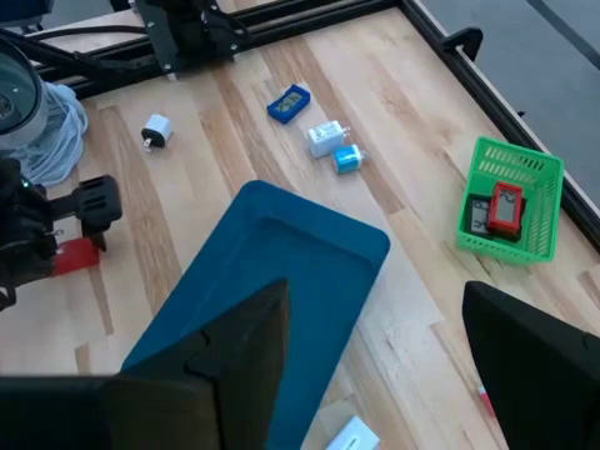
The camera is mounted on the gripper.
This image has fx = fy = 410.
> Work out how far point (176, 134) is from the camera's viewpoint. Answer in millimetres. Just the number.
613
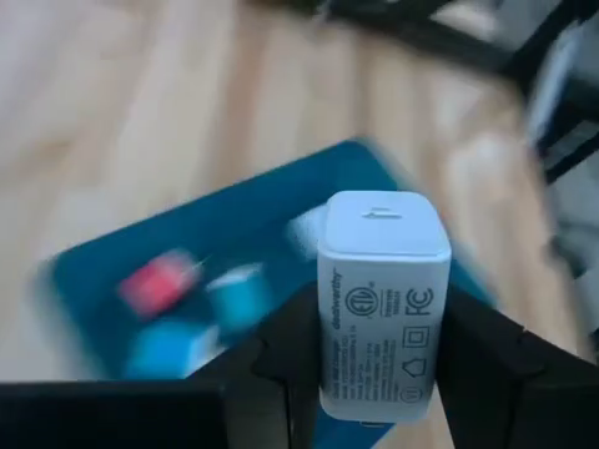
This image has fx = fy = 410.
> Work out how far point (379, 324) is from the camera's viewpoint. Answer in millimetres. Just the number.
79
